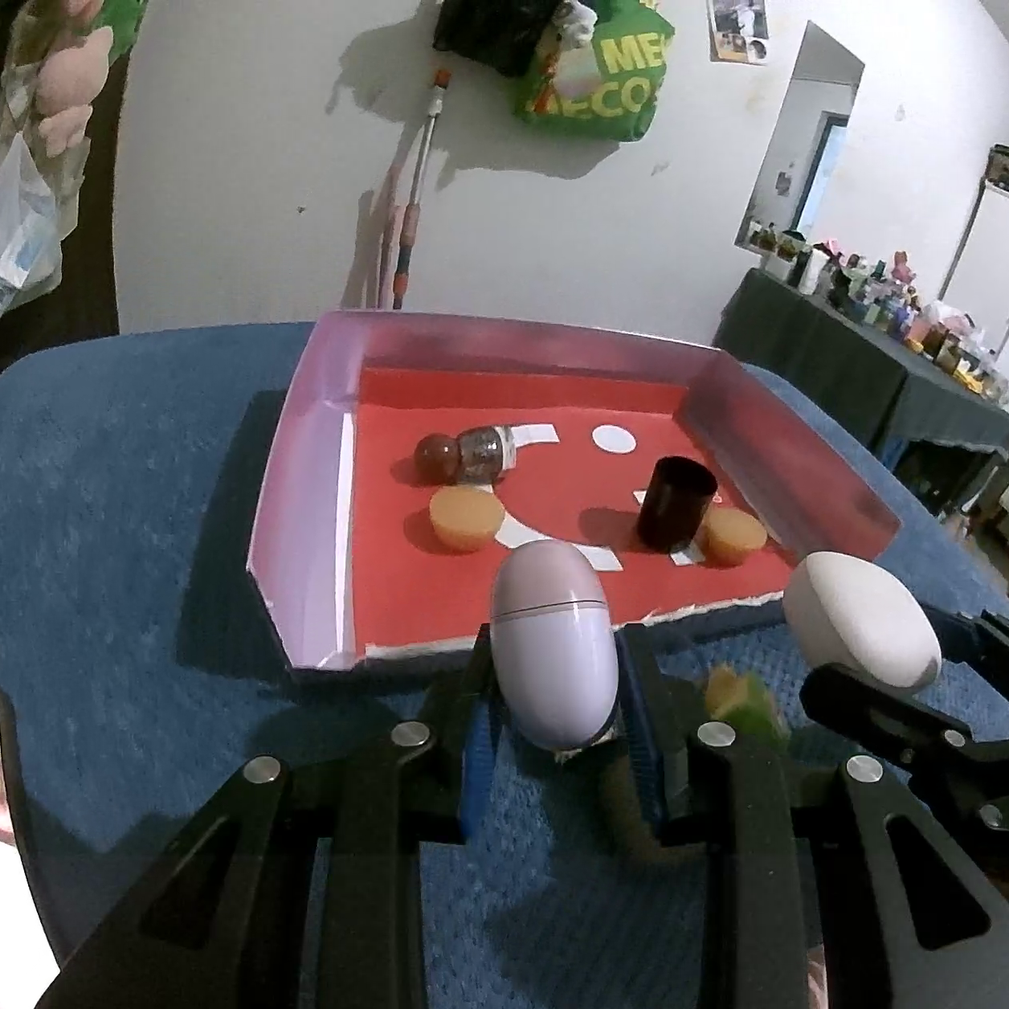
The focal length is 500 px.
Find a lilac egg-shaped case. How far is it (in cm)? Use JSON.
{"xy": [553, 640], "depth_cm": 8.6}
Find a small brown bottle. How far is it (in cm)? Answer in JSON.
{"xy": [467, 455], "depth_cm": 27.4}
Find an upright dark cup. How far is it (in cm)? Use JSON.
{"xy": [675, 514], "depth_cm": 26.2}
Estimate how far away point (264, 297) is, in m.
0.998
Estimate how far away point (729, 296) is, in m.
1.442
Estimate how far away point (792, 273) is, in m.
1.315
